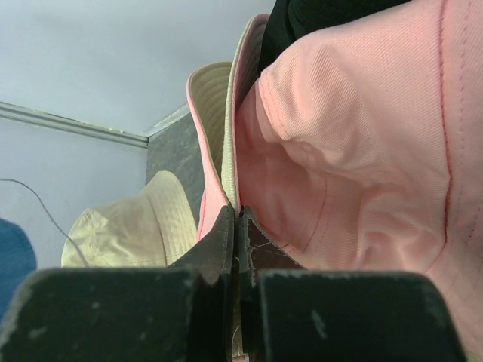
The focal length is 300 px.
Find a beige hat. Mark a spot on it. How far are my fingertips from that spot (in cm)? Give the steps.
Where the fingertips would meet: pixel (237, 215), depth ≈ 14.9 cm
Beige hat: pixel (146, 229), depth ≈ 36.6 cm
Forward = object depth - fingertip depth = 36.6 - 14.9 = 21.7 cm
Right of the fingertips ≈ -11.6 cm
Down from the fingertips ≈ 4.3 cm
Straight-line distance = √(forward² + right² + down²) = √(21.7² + (-11.6)² + 4.3²) = 25.0 cm
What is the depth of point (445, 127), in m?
0.091
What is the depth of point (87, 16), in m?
0.435
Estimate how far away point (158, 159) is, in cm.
82.6
